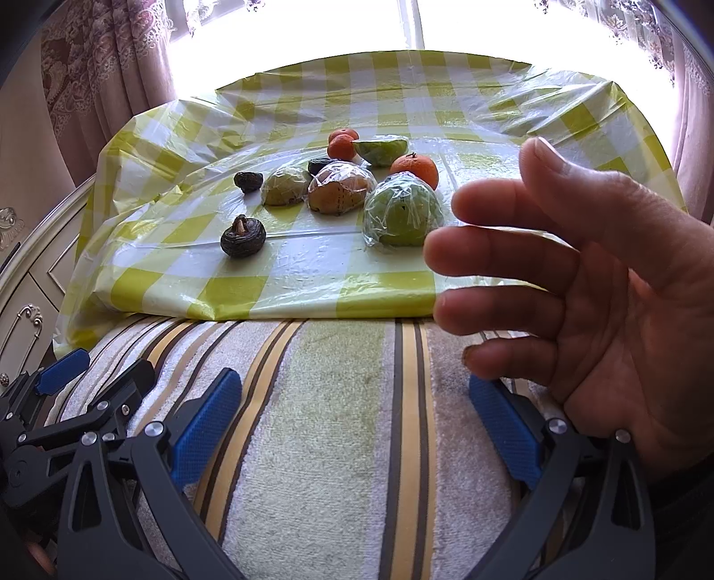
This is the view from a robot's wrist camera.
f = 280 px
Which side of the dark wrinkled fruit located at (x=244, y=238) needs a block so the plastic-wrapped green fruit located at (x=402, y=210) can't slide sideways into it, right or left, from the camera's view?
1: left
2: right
2

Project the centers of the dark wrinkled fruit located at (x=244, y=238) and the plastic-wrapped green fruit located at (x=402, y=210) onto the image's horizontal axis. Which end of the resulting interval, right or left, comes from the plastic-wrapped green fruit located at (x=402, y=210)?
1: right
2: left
1

